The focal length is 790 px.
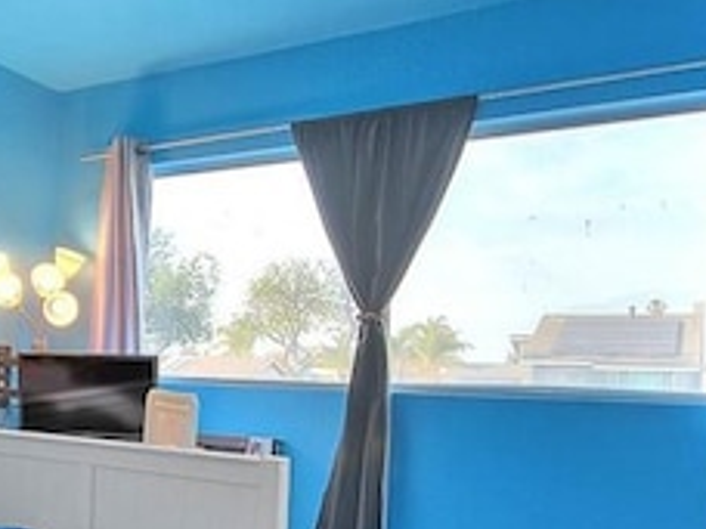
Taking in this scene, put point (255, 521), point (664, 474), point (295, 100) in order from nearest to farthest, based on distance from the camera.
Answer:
point (255, 521)
point (664, 474)
point (295, 100)

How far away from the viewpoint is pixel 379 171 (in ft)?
8.93

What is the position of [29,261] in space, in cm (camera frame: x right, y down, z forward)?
(-136, -1, 311)

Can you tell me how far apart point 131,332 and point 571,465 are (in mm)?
1630

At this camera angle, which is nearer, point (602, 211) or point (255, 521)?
point (255, 521)

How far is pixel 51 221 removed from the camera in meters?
3.23

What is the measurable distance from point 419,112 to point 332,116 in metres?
0.31

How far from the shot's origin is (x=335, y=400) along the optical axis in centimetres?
273

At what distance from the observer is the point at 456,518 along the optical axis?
8.25 feet

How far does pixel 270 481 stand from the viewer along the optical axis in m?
1.96

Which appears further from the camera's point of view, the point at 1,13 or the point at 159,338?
the point at 159,338

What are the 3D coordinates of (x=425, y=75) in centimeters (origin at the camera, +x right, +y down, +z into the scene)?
(20, -60, 278)

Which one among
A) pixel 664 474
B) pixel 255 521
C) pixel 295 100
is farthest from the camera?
pixel 295 100

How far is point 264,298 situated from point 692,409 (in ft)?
4.63

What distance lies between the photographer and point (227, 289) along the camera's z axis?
300 cm

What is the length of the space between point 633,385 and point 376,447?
0.76m

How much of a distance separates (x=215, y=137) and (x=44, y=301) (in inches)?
36.1

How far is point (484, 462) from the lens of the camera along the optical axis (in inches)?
99.0

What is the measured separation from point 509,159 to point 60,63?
1.71 m

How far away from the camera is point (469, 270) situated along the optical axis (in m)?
2.71

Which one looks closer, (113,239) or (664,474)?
(664,474)

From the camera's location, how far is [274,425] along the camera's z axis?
2.79 meters

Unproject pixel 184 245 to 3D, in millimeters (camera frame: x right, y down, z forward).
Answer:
(-696, -65, 3113)
